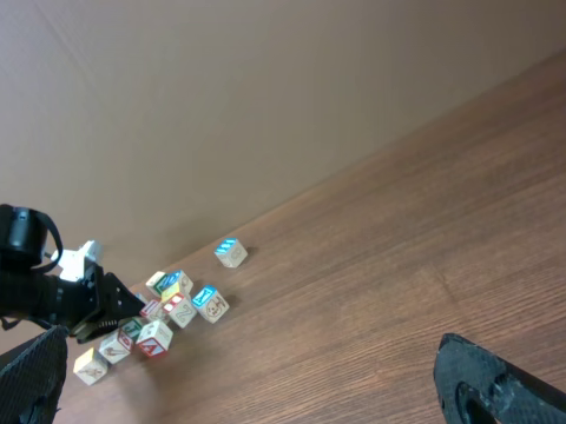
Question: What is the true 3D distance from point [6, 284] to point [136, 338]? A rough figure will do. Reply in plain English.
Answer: I'd say 19 centimeters.

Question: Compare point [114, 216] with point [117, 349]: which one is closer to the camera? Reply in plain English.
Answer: Point [117, 349].

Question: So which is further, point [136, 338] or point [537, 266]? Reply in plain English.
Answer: I think point [136, 338].

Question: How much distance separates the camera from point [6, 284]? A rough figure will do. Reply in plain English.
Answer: It's about 38 centimeters away.

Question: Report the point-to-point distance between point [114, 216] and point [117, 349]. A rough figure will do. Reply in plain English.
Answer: That's roughly 24 centimeters.

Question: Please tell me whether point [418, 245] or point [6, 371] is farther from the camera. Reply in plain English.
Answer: It's point [418, 245].

